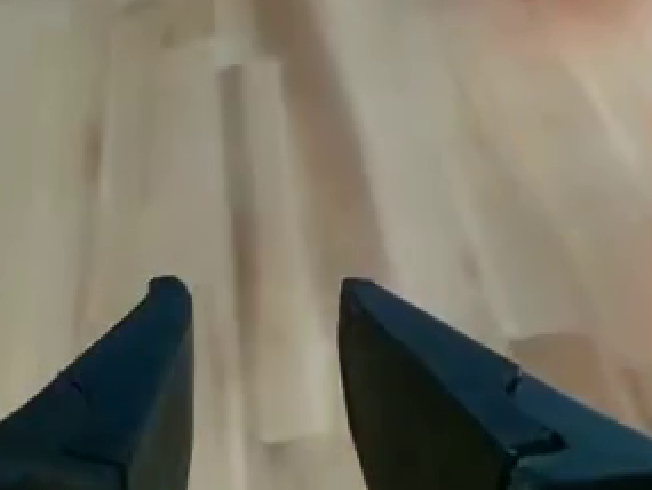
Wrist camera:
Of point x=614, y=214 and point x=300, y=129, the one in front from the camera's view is point x=614, y=214.
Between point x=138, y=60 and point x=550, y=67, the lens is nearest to point x=550, y=67.
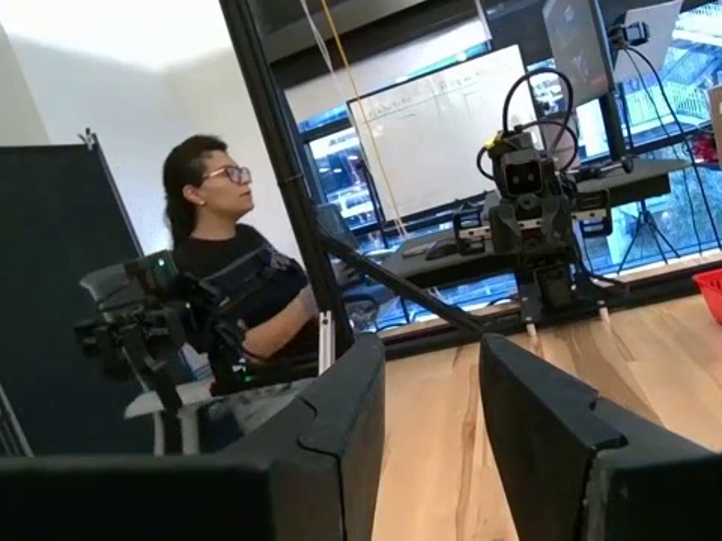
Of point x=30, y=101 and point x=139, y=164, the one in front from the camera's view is point x=30, y=101.
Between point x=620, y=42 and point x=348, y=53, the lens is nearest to point x=620, y=42.
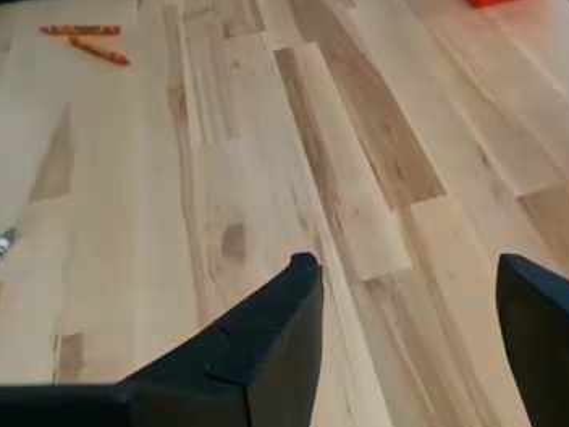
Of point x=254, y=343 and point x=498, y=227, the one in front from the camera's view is point x=254, y=343.
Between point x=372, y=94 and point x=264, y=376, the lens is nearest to point x=264, y=376.
